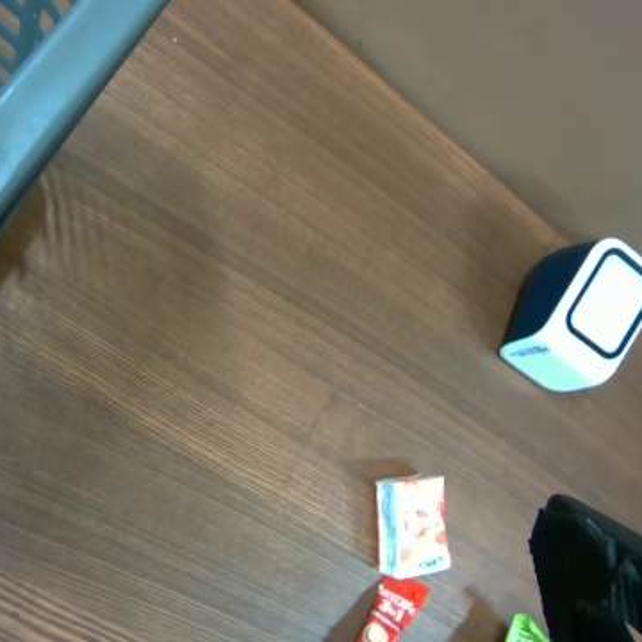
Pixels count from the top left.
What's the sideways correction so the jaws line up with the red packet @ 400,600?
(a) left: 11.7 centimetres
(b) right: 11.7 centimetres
b

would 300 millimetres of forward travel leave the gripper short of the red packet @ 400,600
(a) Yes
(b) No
b

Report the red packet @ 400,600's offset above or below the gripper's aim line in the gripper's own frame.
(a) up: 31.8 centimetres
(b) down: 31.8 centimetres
b

